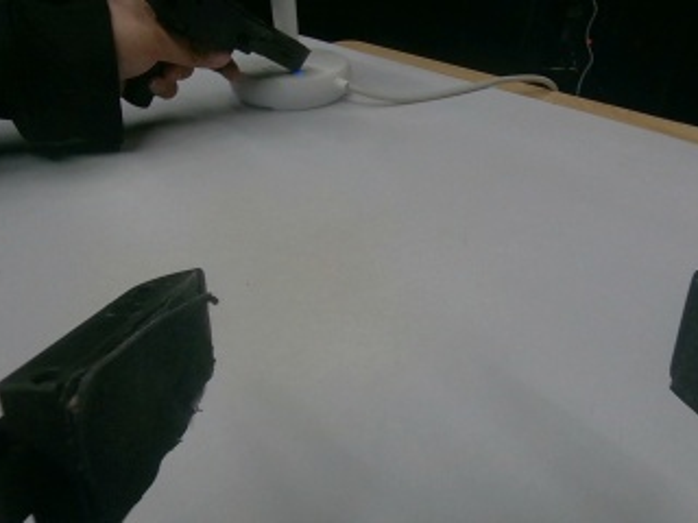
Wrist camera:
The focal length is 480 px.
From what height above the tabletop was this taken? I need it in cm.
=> 16.1
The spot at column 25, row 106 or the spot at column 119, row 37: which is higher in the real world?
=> spot at column 119, row 37
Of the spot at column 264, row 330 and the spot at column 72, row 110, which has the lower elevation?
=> spot at column 264, row 330
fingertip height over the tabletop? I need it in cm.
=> 8.4
